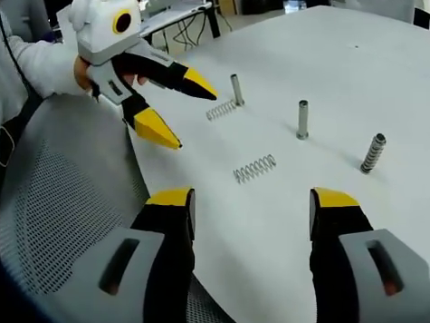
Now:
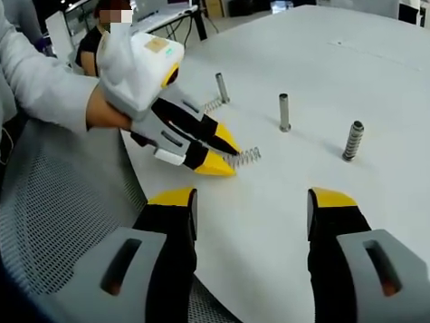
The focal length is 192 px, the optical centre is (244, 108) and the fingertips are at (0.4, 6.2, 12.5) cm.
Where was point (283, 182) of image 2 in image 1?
[297, 191]
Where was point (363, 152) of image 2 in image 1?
[381, 165]
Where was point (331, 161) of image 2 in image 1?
[349, 173]
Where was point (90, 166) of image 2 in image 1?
[95, 167]
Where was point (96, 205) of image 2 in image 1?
[99, 208]
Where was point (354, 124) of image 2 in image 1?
[376, 137]
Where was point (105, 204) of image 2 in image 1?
[109, 207]
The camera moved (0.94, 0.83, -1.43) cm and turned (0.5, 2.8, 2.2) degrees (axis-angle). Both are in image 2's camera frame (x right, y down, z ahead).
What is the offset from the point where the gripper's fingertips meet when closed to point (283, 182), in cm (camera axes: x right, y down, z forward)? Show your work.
In image 1: (297, 191)
Lens distortion: too large to triangulate
Depth by eye ≈ 20.7 cm
Right of the camera ≈ 4.5 cm
Down from the camera ≈ 8.6 cm
From the fingertips = (right, down, depth) − fingertips = (4.5, 8.6, 20.7) − (0.4, 6.2, 12.5) = (4.1, 2.4, 8.2) cm
Between the fingers? no
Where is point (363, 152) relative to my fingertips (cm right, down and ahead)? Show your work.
In image 1: (381, 165)
Lens distortion: too large to triangulate
Depth by eye ≈ 21.1 cm
Right of the camera ≈ 15.5 cm
Down from the camera ≈ 5.8 cm
From the fingertips = (right, down, depth) − fingertips = (15.5, 5.8, 21.1) − (0.4, 6.2, 12.5) = (15.1, -0.4, 8.6) cm
Between the fingers? no
